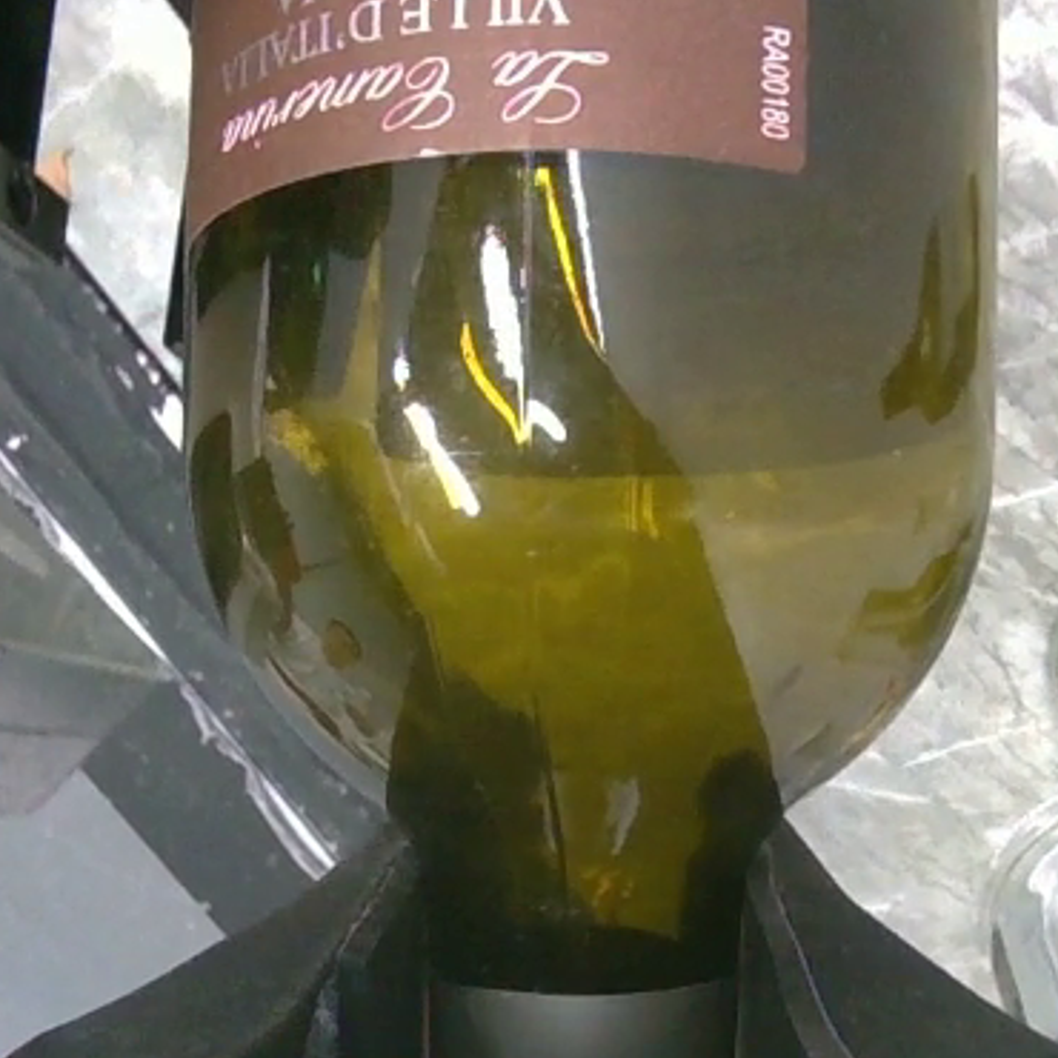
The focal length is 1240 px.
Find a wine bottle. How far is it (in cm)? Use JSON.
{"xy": [590, 198], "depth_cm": 8.9}
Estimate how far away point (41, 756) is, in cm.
13.4
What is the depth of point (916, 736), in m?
0.411
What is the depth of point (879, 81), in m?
0.095
